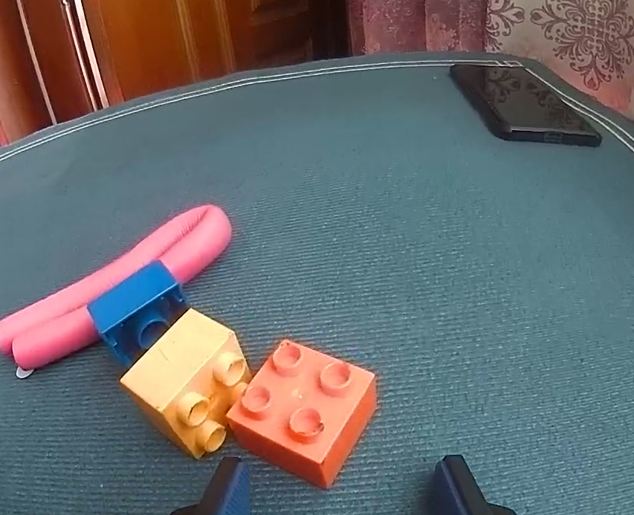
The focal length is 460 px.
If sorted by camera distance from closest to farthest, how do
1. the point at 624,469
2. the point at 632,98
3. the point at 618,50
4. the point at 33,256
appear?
the point at 624,469 < the point at 33,256 < the point at 632,98 < the point at 618,50

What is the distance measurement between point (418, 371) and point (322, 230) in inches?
3.46

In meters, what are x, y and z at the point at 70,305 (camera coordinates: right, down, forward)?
(-0.104, 0.016, 0.172)

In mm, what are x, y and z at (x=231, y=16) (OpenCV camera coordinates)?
(-137, -393, 653)

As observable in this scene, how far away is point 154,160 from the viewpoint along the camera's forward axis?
0.304 metres

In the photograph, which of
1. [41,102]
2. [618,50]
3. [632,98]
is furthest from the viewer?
[41,102]

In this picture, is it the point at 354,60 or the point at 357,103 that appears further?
the point at 354,60

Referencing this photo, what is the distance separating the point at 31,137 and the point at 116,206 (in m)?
0.301

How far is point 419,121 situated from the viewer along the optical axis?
30.1 centimetres

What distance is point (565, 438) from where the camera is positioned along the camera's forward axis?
0.382 feet

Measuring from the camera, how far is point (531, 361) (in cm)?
14.0

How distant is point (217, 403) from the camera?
127mm

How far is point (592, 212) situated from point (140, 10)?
560mm

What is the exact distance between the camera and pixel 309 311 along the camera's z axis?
171mm

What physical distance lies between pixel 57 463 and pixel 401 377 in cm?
12.5

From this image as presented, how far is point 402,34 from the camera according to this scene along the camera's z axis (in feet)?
1.779

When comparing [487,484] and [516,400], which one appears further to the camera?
[516,400]

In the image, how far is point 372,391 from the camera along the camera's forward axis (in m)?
0.124

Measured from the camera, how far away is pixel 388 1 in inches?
20.52

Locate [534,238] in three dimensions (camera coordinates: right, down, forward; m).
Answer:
(0.097, -0.012, 0.191)

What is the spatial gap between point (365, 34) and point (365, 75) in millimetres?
220

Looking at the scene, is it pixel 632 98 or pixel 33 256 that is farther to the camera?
pixel 632 98

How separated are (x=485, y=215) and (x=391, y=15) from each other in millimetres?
443
